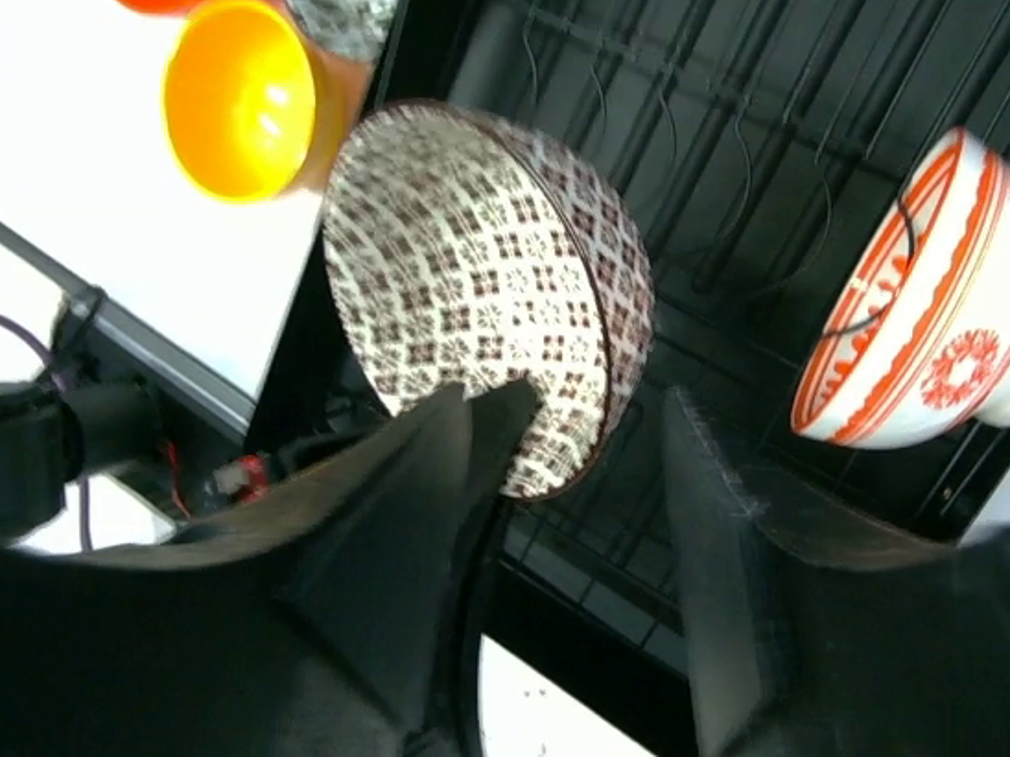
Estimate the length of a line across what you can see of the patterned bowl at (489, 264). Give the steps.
Physical size: about 10.5 cm
Edges: (332, 173), (633, 391)
Size in the image = sqrt((633 - 332)^2 + (391 - 173)^2) = 372 px
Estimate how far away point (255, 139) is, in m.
0.43
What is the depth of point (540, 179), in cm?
16.9
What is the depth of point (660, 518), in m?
0.36
